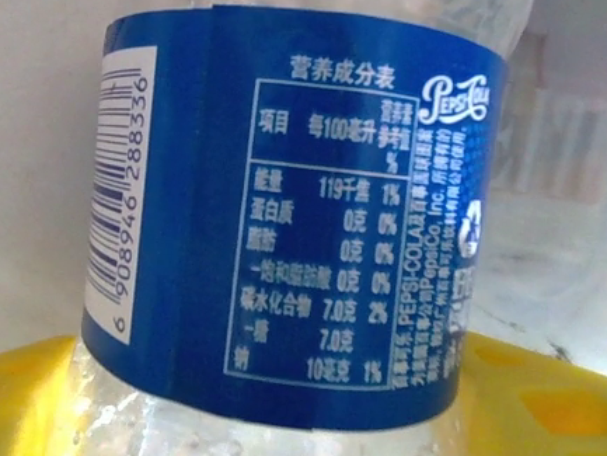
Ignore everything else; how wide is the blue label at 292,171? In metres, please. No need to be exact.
Around 0.05 metres

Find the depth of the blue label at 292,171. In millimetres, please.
Around 55 millimetres

